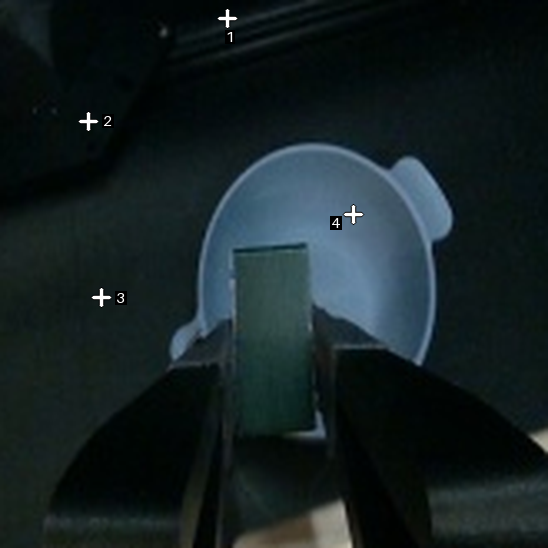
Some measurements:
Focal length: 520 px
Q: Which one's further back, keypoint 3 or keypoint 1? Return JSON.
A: {"answer": "keypoint 1"}
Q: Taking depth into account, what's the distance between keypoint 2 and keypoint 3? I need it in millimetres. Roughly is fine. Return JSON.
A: {"answer_mm": 89}
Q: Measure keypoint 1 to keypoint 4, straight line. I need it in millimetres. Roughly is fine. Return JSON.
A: {"answer_mm": 160}
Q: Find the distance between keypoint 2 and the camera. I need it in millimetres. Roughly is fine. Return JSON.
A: {"answer_mm": 338}
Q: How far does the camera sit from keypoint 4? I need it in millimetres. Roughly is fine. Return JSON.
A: {"answer_mm": 309}
